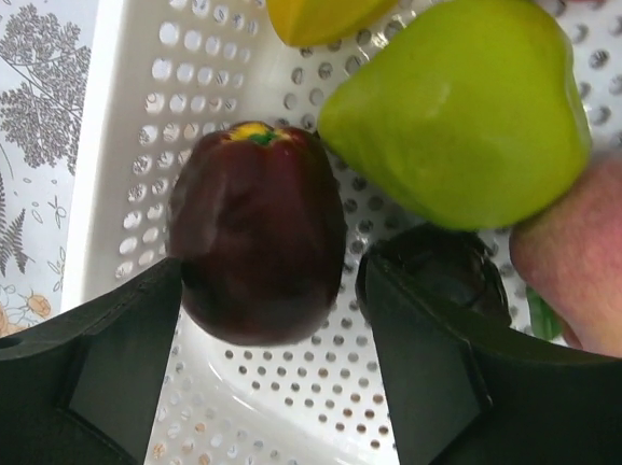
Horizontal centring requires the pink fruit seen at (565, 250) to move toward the left.
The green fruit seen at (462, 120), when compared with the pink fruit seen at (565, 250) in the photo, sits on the left.
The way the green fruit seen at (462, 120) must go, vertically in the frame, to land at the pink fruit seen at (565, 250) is down.
